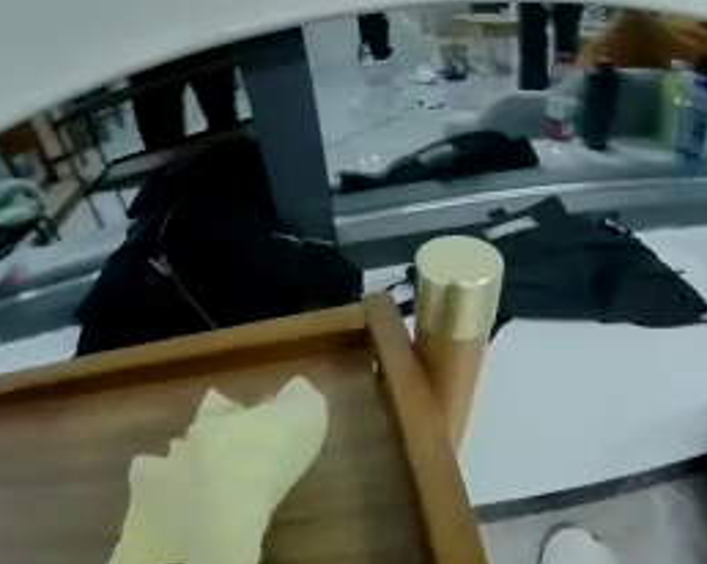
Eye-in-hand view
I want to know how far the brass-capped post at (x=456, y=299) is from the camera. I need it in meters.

It's 0.112 meters away.

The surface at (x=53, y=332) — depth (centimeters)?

It's roughly 61.6 centimeters from the lens.

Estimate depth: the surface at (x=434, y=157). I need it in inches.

Maybe 32.8 inches.

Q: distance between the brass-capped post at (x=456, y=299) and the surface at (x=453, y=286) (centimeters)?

Looks like 0.4 centimeters.

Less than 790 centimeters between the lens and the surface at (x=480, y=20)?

Yes.

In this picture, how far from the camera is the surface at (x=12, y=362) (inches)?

The surface at (x=12, y=362) sits about 22.2 inches away.

